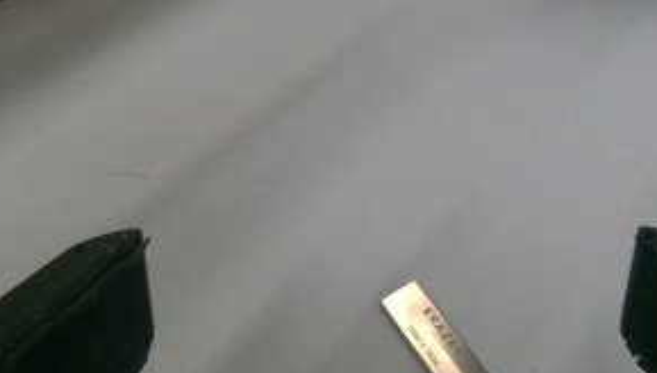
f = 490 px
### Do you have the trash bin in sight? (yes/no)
no

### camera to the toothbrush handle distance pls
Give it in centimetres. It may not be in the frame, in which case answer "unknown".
unknown

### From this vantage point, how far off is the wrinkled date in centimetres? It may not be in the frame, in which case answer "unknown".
unknown

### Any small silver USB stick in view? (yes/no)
yes

